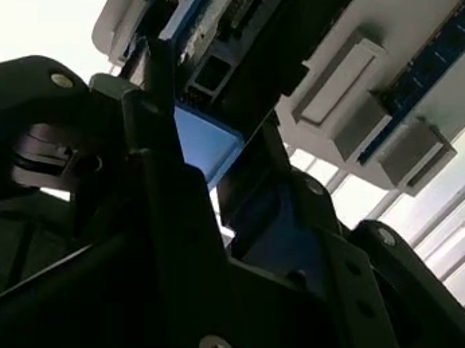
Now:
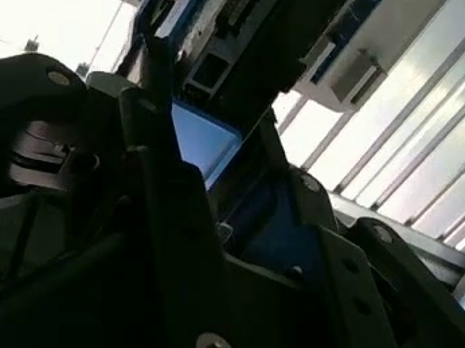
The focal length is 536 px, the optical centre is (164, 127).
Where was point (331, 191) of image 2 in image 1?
hidden
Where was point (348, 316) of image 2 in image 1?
on the gripper
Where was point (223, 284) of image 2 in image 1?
on the gripper
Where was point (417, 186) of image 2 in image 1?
out of view
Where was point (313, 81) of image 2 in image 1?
[362, 161]
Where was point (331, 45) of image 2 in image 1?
[387, 118]
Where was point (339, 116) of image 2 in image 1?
[386, 192]
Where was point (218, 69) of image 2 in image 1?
moved
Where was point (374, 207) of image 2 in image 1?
hidden
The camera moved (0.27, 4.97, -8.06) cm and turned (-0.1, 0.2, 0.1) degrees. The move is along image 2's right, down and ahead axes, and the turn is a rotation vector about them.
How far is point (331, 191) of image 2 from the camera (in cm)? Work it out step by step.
Same point in image 1: hidden, so can't triangulate
Depth by eye ≈ 45.9 cm
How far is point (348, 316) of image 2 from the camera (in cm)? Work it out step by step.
Same point in image 1: it moves with the camera, so can't triangulate
Depth by eye ≈ 8.1 cm
